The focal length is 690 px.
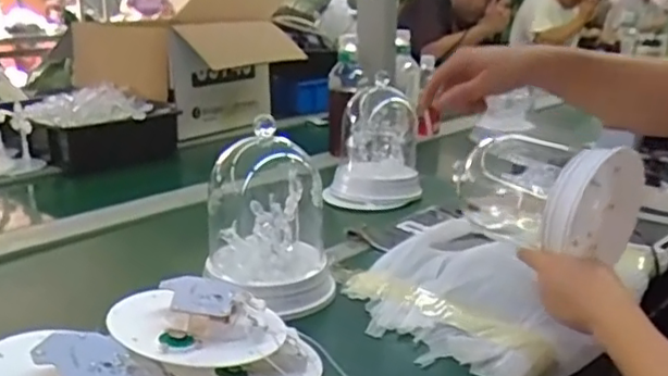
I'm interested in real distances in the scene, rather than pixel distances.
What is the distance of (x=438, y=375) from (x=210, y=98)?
1.017 metres

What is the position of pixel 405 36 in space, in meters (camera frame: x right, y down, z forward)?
(0.143, -0.304, 1.376)

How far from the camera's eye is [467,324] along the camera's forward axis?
2.311ft

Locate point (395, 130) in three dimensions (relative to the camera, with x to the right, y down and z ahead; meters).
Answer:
(0.099, -0.092, 1.103)

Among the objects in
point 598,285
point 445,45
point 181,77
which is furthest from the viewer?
point 445,45

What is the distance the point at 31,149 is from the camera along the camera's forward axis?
4.266 ft

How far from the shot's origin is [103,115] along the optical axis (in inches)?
51.79

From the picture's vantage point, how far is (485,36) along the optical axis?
2334 millimetres

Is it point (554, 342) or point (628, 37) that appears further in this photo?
point (628, 37)

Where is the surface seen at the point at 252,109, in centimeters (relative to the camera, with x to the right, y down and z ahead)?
(-18.8, -18.3, 159.5)

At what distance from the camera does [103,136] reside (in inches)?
49.88

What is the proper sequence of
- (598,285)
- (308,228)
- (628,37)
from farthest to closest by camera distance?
(628,37) → (308,228) → (598,285)

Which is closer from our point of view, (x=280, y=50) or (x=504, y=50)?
(x=504, y=50)

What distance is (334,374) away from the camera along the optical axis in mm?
617

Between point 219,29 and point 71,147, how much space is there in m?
0.408

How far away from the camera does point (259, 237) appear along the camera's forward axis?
2.385ft

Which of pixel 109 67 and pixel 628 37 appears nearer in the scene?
pixel 109 67

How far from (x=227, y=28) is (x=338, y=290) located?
0.851 m

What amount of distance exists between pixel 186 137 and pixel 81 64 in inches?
12.10

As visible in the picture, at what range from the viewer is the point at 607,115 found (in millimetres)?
820

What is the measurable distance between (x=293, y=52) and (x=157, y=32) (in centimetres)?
31.2

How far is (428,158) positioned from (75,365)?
1.113 metres

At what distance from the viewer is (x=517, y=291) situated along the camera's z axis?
2.473ft
